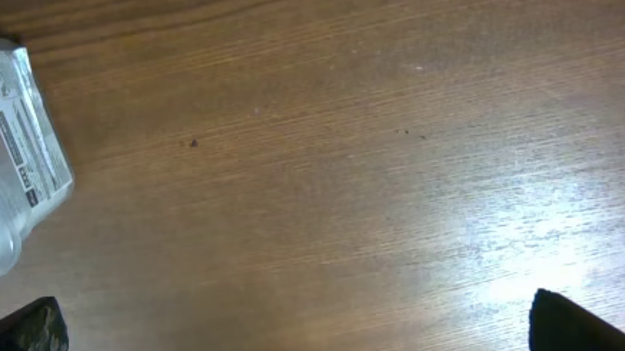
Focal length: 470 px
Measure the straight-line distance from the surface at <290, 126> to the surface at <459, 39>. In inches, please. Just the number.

4.7

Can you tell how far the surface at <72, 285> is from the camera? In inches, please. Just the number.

13.3

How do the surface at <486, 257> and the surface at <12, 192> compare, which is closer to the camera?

surface at <12, 192>

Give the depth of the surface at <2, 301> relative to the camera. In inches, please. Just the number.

13.3

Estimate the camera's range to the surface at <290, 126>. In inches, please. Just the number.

12.1

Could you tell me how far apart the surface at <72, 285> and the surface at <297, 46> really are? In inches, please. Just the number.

9.4

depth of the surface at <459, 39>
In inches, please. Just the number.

11.6

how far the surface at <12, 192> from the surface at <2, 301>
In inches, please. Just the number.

6.4

